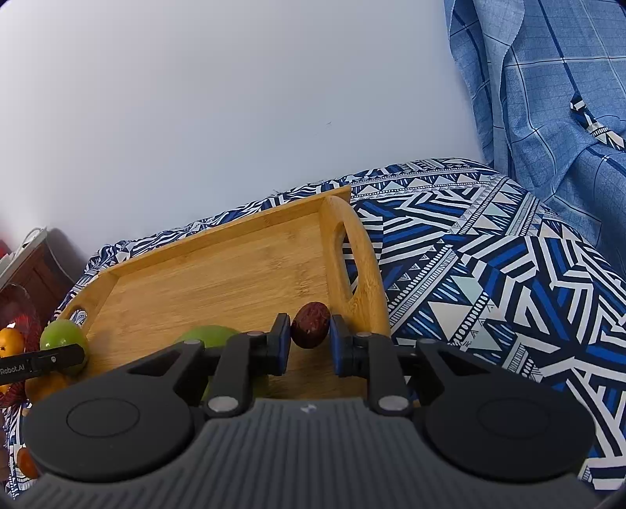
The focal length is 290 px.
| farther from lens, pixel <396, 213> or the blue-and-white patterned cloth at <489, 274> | pixel <396, 213> |
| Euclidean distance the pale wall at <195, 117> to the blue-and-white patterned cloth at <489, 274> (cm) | 45.9 |
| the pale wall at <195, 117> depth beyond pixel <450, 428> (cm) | 37.4 |
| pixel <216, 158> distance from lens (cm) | 46.1 |
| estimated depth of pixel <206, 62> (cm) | 36.8 |
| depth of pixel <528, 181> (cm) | 33.0 |
